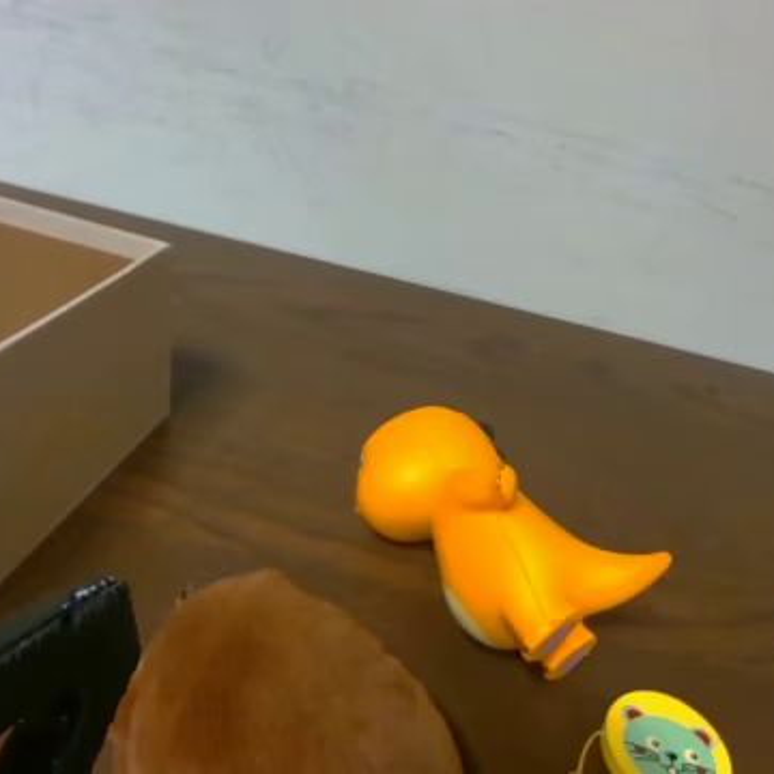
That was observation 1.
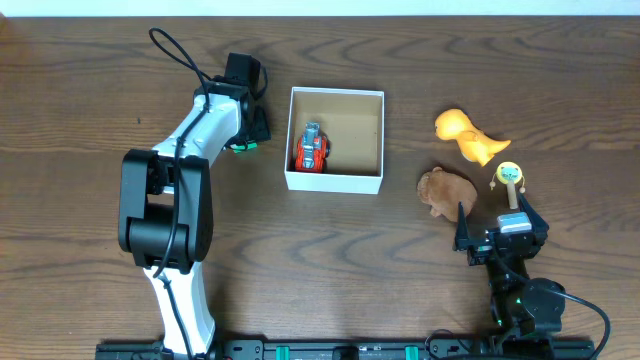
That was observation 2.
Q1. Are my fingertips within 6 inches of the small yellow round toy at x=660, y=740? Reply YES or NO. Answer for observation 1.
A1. NO

